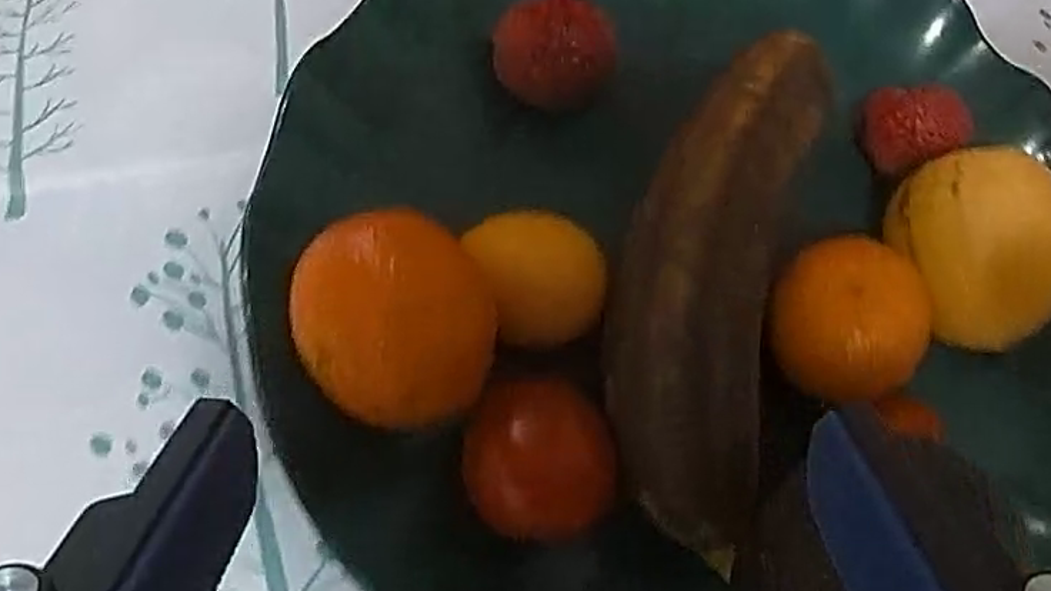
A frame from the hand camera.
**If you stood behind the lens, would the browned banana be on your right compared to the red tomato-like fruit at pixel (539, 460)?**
Yes.

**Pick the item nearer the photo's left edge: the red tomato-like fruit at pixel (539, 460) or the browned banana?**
The red tomato-like fruit.

